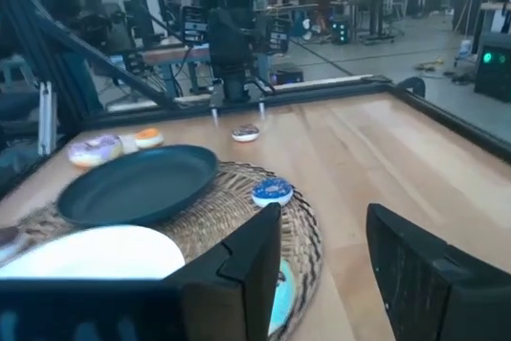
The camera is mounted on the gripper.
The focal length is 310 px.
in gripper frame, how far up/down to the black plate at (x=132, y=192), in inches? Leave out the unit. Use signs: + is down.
4.4
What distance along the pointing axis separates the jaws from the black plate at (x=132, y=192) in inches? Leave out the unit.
11.0
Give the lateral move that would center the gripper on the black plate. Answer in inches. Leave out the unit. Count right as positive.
-8.9
